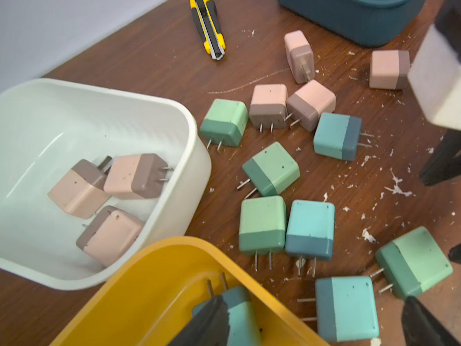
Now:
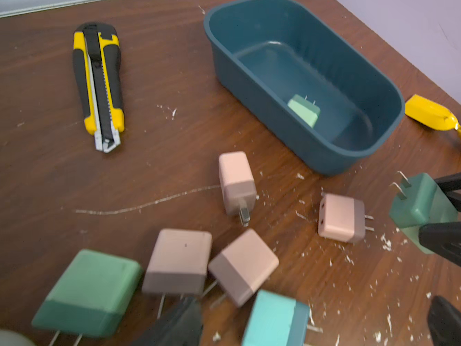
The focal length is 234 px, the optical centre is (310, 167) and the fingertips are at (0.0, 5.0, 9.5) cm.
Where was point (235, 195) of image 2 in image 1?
[297, 55]
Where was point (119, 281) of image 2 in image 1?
[236, 110]
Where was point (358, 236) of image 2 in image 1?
[403, 76]
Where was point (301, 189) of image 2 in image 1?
[352, 61]
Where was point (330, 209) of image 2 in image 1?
[376, 60]
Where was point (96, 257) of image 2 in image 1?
[223, 101]
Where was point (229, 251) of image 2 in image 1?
[299, 91]
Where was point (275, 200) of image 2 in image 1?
[332, 71]
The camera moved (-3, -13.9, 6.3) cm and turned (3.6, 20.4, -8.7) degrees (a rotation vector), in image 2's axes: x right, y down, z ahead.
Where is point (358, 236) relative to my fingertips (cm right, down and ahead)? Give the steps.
Match in image 1: (403, 76)
Lens distortion: small, but non-square pixels can throw off triangulation
Depth ~ 24.2 cm
Right of the camera ~ 4.9 cm
Down from the camera ~ 6.7 cm
From the fingertips = (right, down, depth) - fingertips = (4.9, 6.7, 24.2) - (0.0, 5.0, 9.5) = (4.9, 1.7, 14.7) cm
Between the fingers? no
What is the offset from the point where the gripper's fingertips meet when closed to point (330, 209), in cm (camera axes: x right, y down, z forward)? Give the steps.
Match in image 1: (376, 60)
Lens distortion: small, but non-square pixels can throw off triangulation
Depth ~ 24.4 cm
Right of the camera ~ 2.1 cm
Down from the camera ~ 4.1 cm
From the fingertips = (right, down, depth) - fingertips = (2.1, 4.1, 24.4) - (0.0, 5.0, 9.5) = (2.1, -0.9, 14.9) cm
Between the fingers? no
